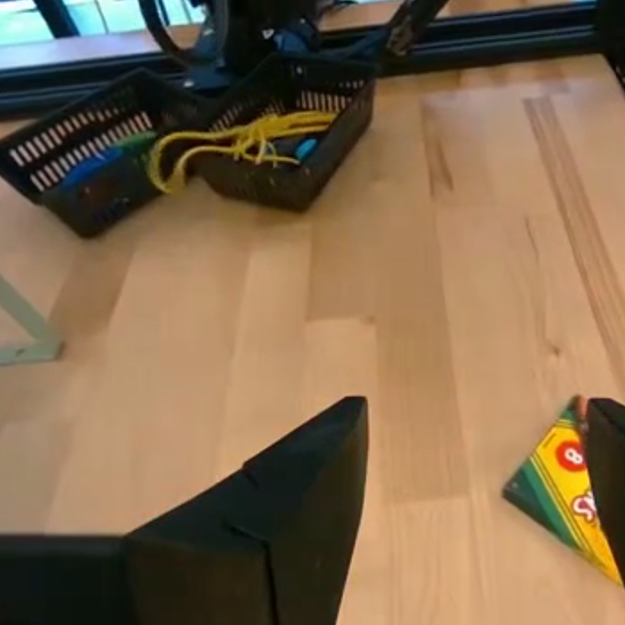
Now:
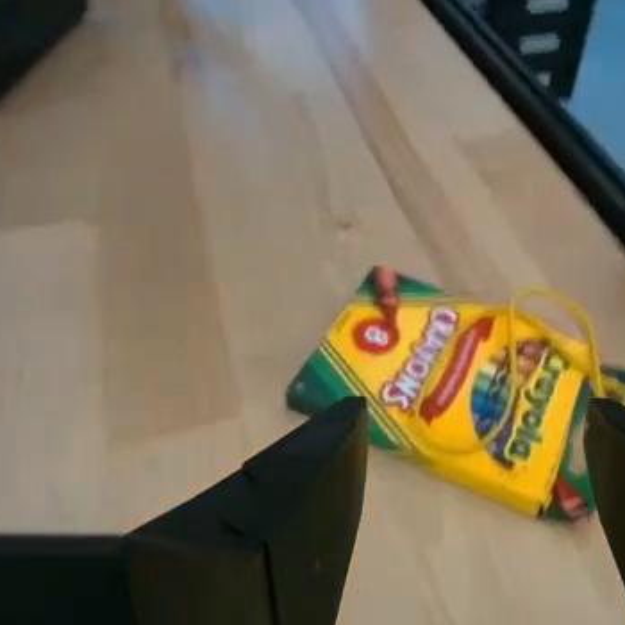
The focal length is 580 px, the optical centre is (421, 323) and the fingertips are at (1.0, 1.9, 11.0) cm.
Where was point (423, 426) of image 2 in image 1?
[601, 536]
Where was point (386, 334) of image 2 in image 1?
[580, 457]
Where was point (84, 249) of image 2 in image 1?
[368, 342]
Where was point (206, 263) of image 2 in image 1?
[450, 367]
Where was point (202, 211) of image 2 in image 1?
[448, 321]
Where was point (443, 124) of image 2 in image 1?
out of view
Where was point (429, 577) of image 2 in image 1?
out of view
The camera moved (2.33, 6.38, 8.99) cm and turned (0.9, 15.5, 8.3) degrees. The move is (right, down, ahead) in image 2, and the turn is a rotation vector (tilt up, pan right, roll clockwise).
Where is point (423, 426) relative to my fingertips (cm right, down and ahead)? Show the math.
Same point in image 1: (601, 536)
Lens distortion: small
With the camera's turn undone = (601, 536) rotated by (-0.9, -15.5, -8.3) degrees = (467, 519)
Disparity in y = 519 - 426 = 93 px
Pixels from centre = 519 - 323 = 196 px
Depth = (focal length * move down - pixels from centre * move ahead) / disparity = (580 * 6.38 - 196 * 8.99) / 93 = (3700.4 - 1762.04) / 93 = 1938.36 / 93 = 20.8 cm
Right of the camera = (x - centre x) * depth / focal length = (423 - 421) * 20.8 / 580 = 0.1 cm
Down from the camera = (y - centre y) * depth / focal length = (426 - 323) * 20.8 / 580 = 3.7 cm
From the fingertips = (right, down, depth) - fingertips = (0.1, 3.7, 20.8) - (1.0, 1.9, 11.0) = (-0.9, 1.8, 9.8) cm
Between the fingers? no
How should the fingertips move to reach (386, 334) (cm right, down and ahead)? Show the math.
Same point in image 1: (580, 457)
Lens distortion: small
With the camera's turn undone = (580, 457) rotated by (-0.9, -15.5, -8.3) degrees = (438, 449)
Disparity in y = 449 - 334 = 115 px
Pixels from centre = 449 - 323 = 126 px
Depth = (focal length * move down - pixels from centre * move ahead) / disparity = (580 * 6.38 - 126 * 8.99) / 115 = (3700.4 - 1132.74) / 115 = 2567.66 / 115 = 22.3 cm
Right of the camera = (x - centre x) * depth / focal length = (386 - 421) * 22.3 / 580 = -1.3 cm
Down from the camera = (y - centre y) * depth / focal length = (334 - 323) * 22.3 / 580 = 0.4 cm
From the fingertips = (right, down, depth) - fingertips = (-1.3, 0.4, 22.3) - (1.0, 1.9, 11.0) = (-2.3, -1.5, 11.3) cm
Between the fingers? no
